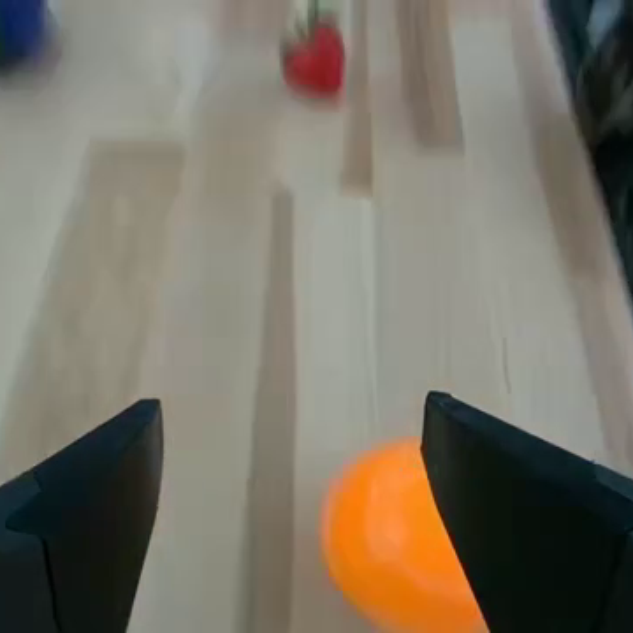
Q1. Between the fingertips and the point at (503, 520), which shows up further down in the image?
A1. In the image, the point at (503, 520) appears further down.

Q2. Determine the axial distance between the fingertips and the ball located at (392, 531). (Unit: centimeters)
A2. Estimated 2.0 centimeters.

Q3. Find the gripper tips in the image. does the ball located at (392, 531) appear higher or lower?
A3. In the image, the ball located at (392, 531) appears lower than the gripper tips.

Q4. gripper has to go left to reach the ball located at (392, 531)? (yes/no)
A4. No

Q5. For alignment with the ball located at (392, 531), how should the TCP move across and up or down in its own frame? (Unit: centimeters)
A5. It's 2.9 centimeters to the right and 4.3 centimeters down.

